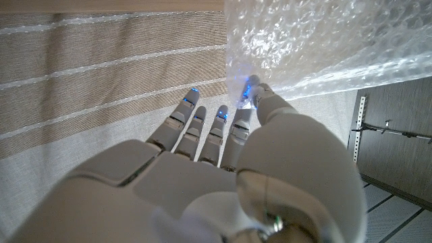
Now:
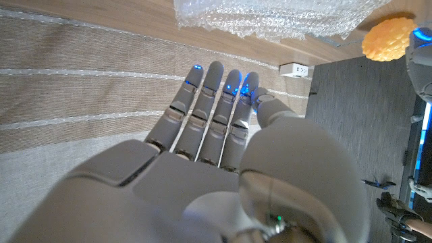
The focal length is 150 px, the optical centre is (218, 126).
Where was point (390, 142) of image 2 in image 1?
out of view
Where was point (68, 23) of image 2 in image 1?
[132, 17]
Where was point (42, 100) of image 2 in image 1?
[126, 83]
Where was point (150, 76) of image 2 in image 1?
[194, 50]
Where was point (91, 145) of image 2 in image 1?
[160, 114]
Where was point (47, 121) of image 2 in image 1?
[131, 97]
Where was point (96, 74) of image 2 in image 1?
[155, 56]
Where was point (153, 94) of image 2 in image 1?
[199, 66]
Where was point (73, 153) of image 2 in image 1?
[150, 120]
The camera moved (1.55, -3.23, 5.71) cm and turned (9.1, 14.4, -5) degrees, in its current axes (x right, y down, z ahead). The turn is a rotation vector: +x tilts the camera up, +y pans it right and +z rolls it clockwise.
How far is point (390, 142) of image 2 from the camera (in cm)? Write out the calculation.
Match in image 1: out of view, so can't triangulate
Depth ≈ 138.3 cm
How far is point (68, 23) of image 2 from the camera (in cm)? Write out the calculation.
Match in image 1: (132, 17)
Lens distortion: small, but non-square pixels can throw off triangulation
Depth ≈ 35.7 cm
